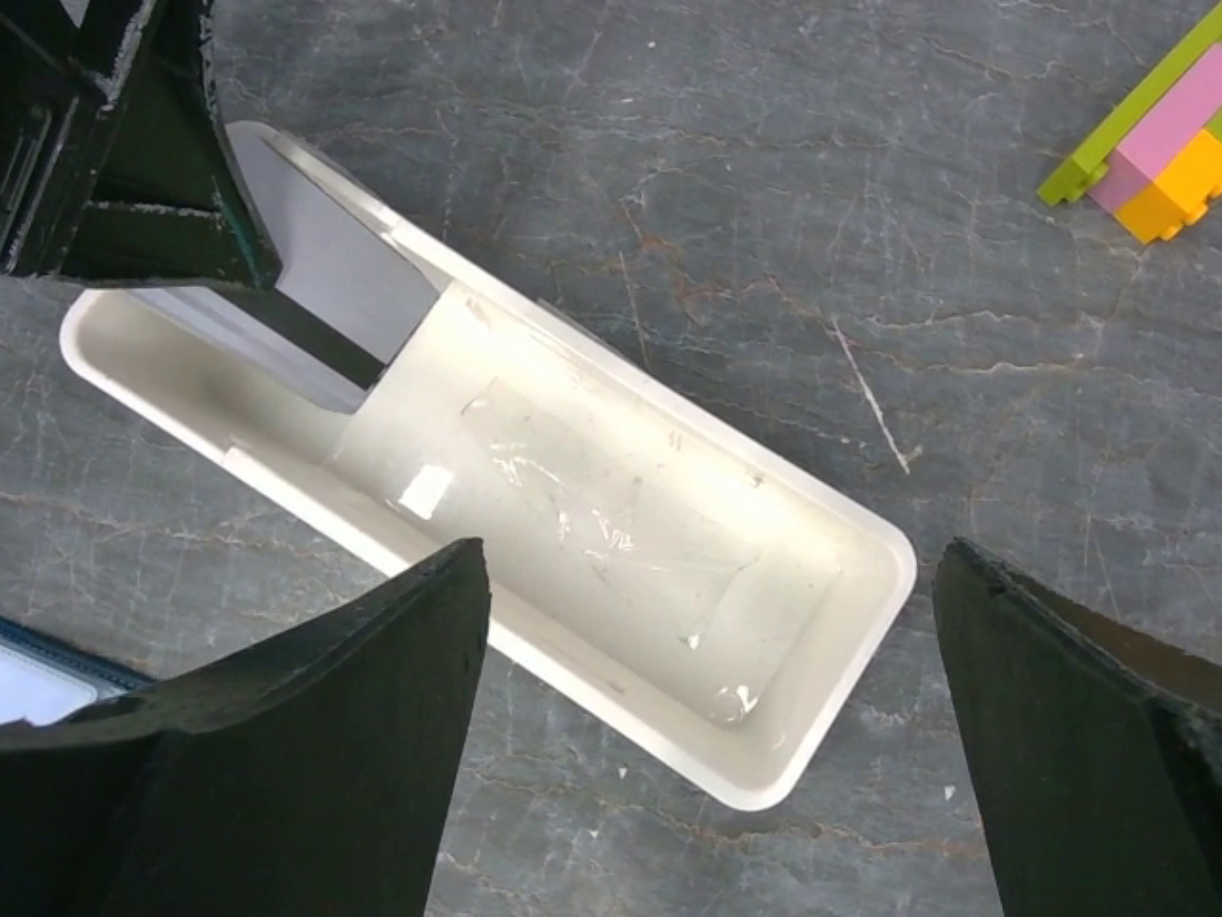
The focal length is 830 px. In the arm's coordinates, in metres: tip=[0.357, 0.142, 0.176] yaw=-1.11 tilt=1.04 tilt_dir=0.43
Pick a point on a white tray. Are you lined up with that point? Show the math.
White tray: pixel (703, 583)
Going straight down, the gripper lands at: (692, 572)
Offset right in the picture ≈ 0.004 m
Offset up in the picture ≈ -0.004 m
Picture right, in the arm's axes = (cos(yaw), sin(yaw)) = (cos(-1.11), sin(-1.11)) = (0.445, -0.896)
Picture up, in the arm's axes = (-sin(yaw), cos(yaw)) = (0.896, 0.445)
Move = offset right · picture right + offset up · picture up = 0.004 · (0.445, -0.896) + (-0.004) · (0.896, 0.445) = (-0.002, -0.005) m
Goal = tip + move = (0.357, 0.142) + (-0.002, -0.005) = (0.355, 0.137) m
Distance to move = √((-0.002)² + (-0.005)²) = 0.005 m
Lined up (within 0.02 m)? 0.005 < 0.02, so yes
